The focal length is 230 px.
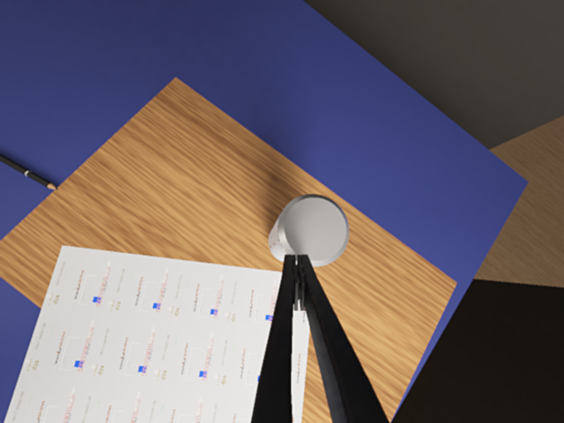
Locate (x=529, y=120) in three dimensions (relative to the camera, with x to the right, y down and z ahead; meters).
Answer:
(0.493, -0.182, 0.451)

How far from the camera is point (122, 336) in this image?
248 millimetres

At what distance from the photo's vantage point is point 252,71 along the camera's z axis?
0.334 m

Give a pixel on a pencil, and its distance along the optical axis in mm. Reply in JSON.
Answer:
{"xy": [27, 172], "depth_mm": 264}

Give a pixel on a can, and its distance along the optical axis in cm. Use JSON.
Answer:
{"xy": [310, 230], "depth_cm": 15.9}

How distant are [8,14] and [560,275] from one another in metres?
2.326

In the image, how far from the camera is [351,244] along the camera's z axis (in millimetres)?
298

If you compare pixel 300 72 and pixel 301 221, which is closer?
pixel 301 221

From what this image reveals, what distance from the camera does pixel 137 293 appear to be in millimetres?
258

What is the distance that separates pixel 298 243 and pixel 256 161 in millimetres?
181

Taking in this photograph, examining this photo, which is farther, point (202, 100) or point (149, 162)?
point (202, 100)

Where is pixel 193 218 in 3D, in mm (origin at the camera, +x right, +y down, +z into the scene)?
(-111, 8, 282)

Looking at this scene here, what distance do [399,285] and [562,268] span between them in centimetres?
182.9

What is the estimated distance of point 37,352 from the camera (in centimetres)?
23.7

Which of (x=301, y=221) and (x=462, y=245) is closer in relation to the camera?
(x=301, y=221)

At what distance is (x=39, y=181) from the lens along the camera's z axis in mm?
264

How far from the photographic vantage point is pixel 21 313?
24.2 centimetres

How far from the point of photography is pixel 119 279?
0.259 meters

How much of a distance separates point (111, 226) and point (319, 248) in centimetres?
25.6
